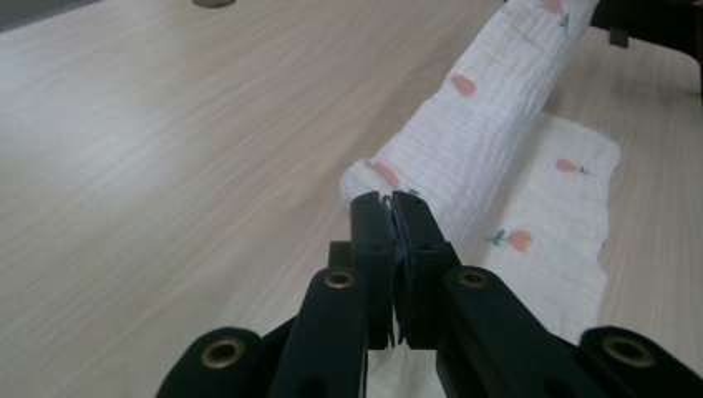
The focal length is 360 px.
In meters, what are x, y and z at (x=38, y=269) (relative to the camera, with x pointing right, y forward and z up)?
(-0.170, 0.194, -0.038)

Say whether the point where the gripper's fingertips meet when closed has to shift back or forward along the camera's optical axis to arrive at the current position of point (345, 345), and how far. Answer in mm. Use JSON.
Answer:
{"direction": "back", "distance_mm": 59}

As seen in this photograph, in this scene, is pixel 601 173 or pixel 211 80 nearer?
pixel 601 173

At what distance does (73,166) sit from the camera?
242mm

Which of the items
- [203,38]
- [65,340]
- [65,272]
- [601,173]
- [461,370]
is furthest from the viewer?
[203,38]

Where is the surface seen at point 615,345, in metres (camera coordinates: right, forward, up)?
(0.041, 0.056, -0.023)

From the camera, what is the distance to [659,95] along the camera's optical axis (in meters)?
0.356

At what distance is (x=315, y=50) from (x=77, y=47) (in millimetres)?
223

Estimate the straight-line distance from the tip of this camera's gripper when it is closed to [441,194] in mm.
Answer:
47

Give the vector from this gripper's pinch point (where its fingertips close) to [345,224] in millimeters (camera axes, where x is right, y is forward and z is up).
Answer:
(-13, 114, -9)

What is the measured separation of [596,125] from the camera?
1.037 ft

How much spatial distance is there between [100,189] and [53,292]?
0.234 feet

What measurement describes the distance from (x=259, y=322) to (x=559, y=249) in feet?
0.613

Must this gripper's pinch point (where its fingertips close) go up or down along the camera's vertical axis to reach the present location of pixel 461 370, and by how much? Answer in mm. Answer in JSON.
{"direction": "down", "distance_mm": 24}

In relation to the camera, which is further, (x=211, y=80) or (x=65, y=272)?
(x=211, y=80)

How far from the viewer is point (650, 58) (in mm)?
404

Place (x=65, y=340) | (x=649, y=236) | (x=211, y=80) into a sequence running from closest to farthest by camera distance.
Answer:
1. (x=65, y=340)
2. (x=649, y=236)
3. (x=211, y=80)

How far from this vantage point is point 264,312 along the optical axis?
0.618 ft

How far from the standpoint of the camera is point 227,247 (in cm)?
21.1

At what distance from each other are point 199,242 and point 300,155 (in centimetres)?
9.5

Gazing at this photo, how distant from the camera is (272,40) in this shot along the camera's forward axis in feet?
1.212

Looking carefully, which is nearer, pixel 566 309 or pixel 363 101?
pixel 566 309

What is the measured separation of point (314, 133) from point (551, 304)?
0.647ft

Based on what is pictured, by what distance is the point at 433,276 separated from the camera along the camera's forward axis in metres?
0.076

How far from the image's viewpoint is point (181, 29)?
371 mm

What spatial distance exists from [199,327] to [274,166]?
117 millimetres

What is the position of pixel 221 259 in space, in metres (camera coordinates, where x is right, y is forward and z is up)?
(-0.075, 0.206, -0.035)
